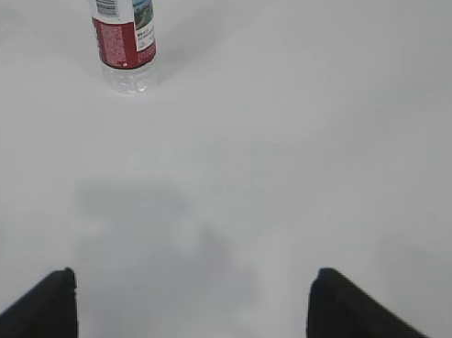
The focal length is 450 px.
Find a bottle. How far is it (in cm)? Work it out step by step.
Position in the image: (123, 21)
Edge pixels: (98, 41), (154, 35)
Size in the image = √((154 − 98)² + (41 − 35)²) = 56 px
True size ≈ 5.7 cm
Distance = focal length × true size / size in the image = 450 × 5.7 / 56 = 45.8 cm
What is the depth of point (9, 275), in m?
0.369
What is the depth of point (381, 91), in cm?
50.7
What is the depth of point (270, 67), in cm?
53.7
